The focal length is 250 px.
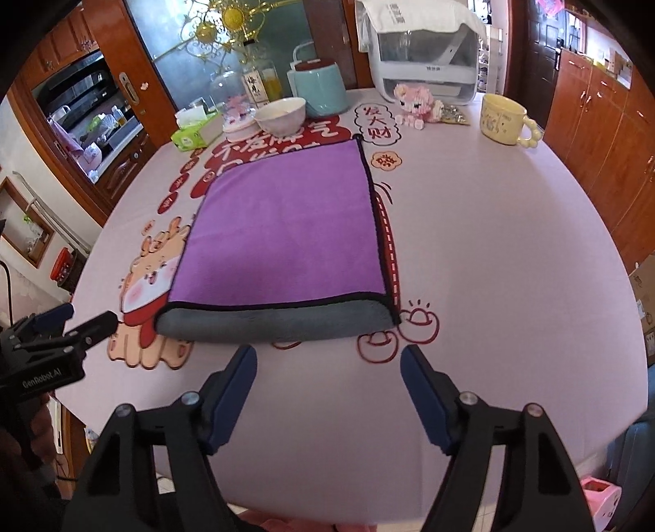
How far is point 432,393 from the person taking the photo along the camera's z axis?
0.256 feet

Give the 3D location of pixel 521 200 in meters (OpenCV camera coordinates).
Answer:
(0.292, -0.122, 0.282)

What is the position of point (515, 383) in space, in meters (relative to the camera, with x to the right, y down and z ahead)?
(0.186, 0.101, 0.182)

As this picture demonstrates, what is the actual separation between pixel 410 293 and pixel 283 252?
0.16 meters

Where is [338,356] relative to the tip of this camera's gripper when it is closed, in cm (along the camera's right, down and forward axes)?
(0.8, 3.6, 10.4)

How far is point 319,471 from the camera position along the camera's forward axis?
18.1cm

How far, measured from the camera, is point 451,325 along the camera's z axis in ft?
0.74

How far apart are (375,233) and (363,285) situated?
7.1 cm

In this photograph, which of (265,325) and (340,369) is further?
(265,325)

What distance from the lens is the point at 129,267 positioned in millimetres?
366

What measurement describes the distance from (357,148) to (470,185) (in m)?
0.20

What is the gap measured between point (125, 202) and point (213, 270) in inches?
20.99

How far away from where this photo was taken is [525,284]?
226mm

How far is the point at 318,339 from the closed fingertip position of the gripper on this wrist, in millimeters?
117

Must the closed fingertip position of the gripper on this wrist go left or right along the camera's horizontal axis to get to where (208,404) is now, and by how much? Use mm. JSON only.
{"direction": "left", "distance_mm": 42}

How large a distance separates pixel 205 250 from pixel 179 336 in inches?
5.14

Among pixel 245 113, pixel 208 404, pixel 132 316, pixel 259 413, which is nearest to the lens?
pixel 208 404

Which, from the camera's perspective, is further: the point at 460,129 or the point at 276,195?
the point at 460,129

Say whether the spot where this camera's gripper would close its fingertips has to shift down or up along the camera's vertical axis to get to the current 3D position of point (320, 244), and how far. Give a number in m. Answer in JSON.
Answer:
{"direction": "up", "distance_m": 0.081}

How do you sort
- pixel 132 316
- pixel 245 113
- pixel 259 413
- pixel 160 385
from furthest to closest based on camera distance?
pixel 245 113, pixel 132 316, pixel 160 385, pixel 259 413

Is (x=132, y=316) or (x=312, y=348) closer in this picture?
(x=312, y=348)

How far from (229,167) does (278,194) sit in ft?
0.62

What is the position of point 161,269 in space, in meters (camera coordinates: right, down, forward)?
(-0.270, -0.018, 0.339)

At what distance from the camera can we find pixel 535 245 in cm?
24.5

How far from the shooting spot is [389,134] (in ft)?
1.33

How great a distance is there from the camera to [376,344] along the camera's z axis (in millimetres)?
232

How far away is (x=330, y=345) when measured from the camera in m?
0.24
